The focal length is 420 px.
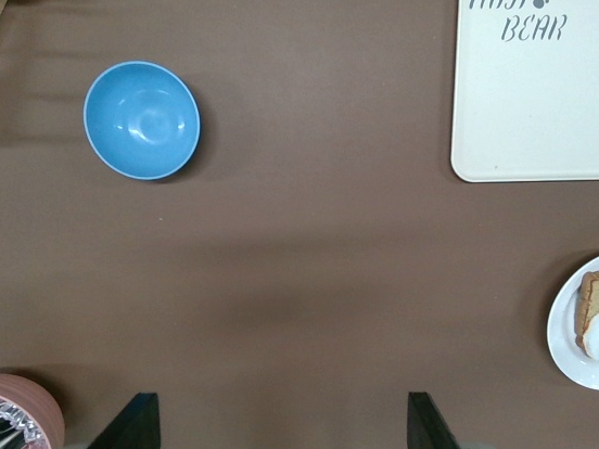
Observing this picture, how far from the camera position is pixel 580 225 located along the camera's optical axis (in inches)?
22.85

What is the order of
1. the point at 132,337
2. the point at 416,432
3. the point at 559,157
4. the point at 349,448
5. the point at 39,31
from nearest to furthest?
the point at 416,432
the point at 39,31
the point at 559,157
the point at 132,337
the point at 349,448

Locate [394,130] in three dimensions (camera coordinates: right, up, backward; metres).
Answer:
(0.125, 0.123, -0.553)

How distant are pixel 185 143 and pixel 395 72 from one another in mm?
281

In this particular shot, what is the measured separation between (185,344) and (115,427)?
20.05 inches

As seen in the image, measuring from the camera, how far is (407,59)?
536 mm

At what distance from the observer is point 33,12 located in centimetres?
52.3

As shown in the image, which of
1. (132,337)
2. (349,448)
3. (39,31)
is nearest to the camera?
(39,31)

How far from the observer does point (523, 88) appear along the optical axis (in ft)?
1.781

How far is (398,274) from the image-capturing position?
591mm

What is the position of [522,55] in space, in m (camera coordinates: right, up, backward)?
(0.285, 0.216, -0.535)

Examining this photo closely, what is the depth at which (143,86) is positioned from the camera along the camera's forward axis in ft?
1.701

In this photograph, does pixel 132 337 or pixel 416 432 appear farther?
pixel 132 337

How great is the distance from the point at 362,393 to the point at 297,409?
102 millimetres

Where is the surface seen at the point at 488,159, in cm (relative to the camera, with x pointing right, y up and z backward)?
(25.5, 8.7, -56.0)

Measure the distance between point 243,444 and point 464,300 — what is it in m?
0.403

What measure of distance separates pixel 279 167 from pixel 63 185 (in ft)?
0.937

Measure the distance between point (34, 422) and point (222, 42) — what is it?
538 millimetres

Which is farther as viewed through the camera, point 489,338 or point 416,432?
point 489,338

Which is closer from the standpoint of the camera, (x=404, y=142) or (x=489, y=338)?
(x=404, y=142)

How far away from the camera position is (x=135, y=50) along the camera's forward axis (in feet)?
1.743

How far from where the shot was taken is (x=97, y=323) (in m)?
0.599

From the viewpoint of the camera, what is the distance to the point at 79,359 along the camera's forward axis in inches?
24.01
